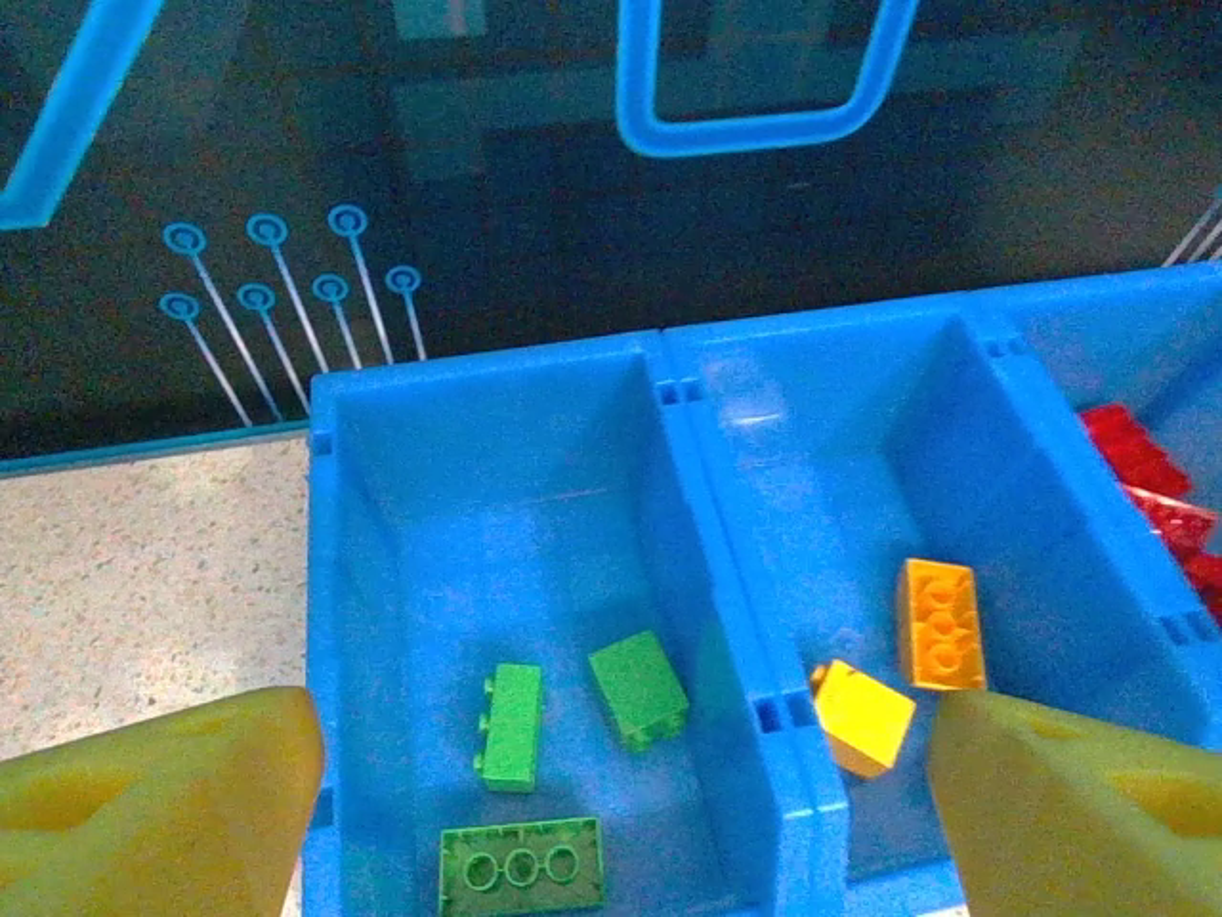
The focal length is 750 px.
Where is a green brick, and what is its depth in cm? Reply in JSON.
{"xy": [506, 763], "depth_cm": 30.1}
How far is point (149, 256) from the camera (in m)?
0.344
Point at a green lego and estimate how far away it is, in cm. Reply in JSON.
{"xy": [642, 692], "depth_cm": 32.1}
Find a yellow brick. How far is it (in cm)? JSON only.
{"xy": [936, 593], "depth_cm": 36.2}
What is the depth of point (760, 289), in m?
0.444
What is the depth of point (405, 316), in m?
0.404
